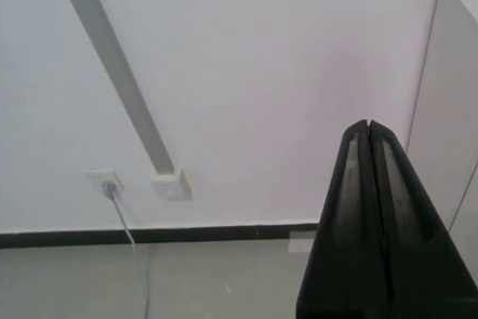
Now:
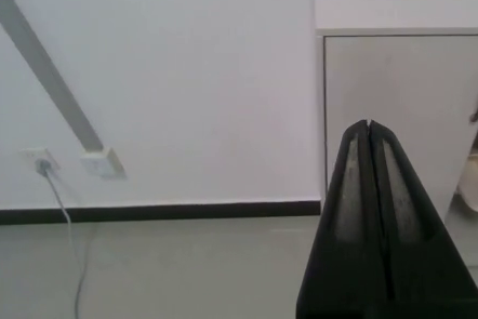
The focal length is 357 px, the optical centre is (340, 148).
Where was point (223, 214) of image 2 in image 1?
[289, 235]
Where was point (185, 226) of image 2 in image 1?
[249, 247]
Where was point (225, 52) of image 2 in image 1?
[323, 71]
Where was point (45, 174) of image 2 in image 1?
[112, 196]
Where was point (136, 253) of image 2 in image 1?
[202, 277]
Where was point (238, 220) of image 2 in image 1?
[304, 240]
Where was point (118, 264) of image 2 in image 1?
[184, 289]
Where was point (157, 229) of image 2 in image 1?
[220, 251]
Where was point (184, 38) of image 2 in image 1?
[282, 57]
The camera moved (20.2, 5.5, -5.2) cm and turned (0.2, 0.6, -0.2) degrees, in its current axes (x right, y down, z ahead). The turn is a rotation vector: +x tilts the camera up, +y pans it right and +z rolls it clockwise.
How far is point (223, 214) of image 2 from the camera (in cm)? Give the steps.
Same point in image 1: (289, 235)
Lens distortion: small
Without the rotation = (289, 235) rotated by (-0.2, -0.6, 0.2) degrees = (285, 236)
Shift in x = 285 - 223 = 62 px
Pixels from centre = 285 - 340 = -55 px
Depth = (focal length * move right - pixels from centre * move ahead) / shift = (357 * 20.2 - (-55) * (-5.2)) / 62 = (7211.4 - 286) / 62 = 6925.4 / 62 = 111.7 cm
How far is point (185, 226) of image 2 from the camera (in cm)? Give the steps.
Same point in image 1: (249, 247)
Lens distortion: small
Without the rotation = (249, 247) rotated by (-0.2, -0.6, 0.2) degrees = (245, 248)
Shift in x = 245 - 185 = 60 px
Pixels from centre = 245 - 340 = -95 px
Depth = (focal length * move right - pixels from centre * move ahead) / shift = (357 * 20.2 - (-95) * (-5.2)) / 60 = (7211.4 - 494) / 60 = 6717.4 / 60 = 112.0 cm
